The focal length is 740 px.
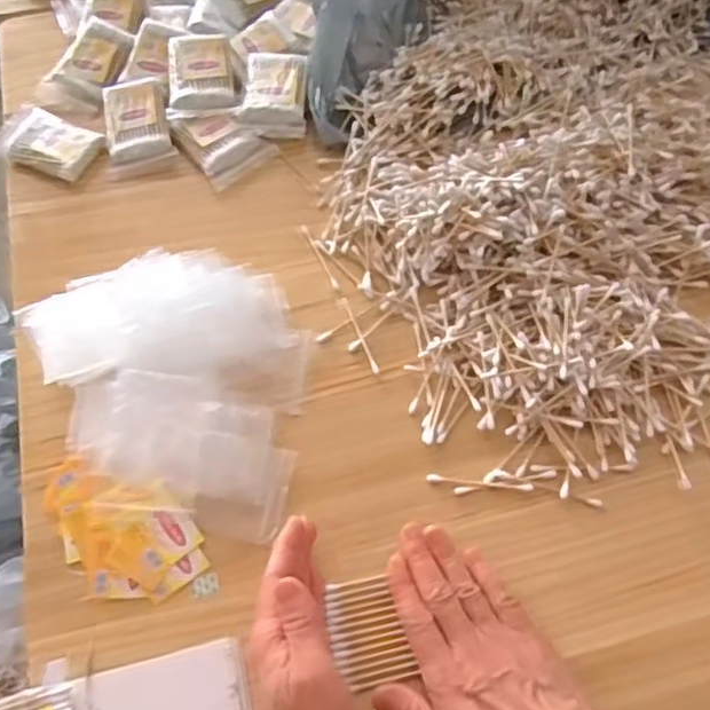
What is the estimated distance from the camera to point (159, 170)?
2.063ft

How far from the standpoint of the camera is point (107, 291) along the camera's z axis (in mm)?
521

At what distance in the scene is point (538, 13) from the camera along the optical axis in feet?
2.242

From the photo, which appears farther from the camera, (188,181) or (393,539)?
(188,181)

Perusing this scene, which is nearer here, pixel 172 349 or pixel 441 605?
pixel 441 605

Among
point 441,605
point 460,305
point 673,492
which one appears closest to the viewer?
point 441,605

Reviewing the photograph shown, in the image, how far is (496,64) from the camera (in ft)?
2.121

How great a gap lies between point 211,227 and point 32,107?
8.21 inches

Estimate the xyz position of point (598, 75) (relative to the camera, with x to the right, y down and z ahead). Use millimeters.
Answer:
(216, -249, 657)

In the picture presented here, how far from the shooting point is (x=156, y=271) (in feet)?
1.804

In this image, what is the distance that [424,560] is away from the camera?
0.467m

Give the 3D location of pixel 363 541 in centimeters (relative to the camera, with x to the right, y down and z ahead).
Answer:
(0.5, 12.0, 48.3)

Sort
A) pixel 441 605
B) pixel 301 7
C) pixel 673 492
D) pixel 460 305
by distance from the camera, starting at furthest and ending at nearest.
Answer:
pixel 301 7
pixel 460 305
pixel 673 492
pixel 441 605

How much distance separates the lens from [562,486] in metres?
0.495

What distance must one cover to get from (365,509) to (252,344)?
0.142 m

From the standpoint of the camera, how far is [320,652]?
1.272 ft

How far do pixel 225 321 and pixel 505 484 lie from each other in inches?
8.85

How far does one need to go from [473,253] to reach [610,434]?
0.161m

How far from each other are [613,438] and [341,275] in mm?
231

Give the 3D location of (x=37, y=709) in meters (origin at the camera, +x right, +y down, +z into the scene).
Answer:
(-0.185, 0.206, 0.432)

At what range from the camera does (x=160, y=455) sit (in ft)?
1.631

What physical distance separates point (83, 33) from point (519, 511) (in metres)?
0.569

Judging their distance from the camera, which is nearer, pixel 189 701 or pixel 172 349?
pixel 189 701
